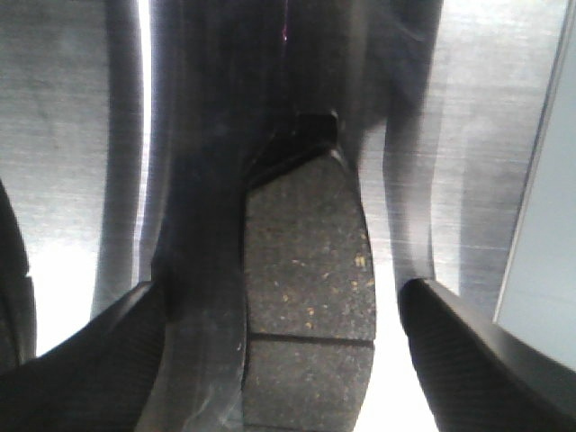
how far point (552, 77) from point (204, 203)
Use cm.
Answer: ~9.8 centimetres
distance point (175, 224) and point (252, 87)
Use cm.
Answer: ~4.7 centimetres
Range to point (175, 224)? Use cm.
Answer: ~13.4 centimetres
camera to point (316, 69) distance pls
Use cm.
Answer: ~11.6 centimetres
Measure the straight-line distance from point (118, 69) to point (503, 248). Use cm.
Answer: ~11.7 centimetres
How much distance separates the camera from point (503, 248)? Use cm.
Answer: ~12.8 centimetres
